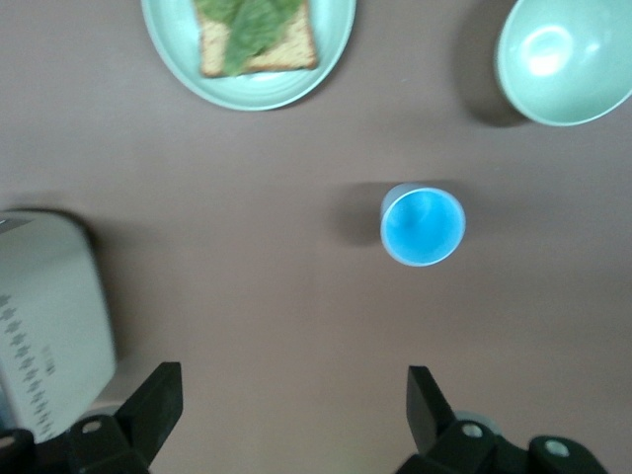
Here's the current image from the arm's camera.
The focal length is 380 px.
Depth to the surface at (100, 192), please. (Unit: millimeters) ~446 mm
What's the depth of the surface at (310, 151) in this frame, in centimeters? ~42.4 cm
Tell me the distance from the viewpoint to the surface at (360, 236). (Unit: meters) ~0.456 m
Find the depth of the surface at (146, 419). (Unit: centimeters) ~12.1 cm
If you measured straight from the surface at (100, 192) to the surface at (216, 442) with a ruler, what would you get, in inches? ~15.6 in
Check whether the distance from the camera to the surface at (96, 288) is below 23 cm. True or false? False
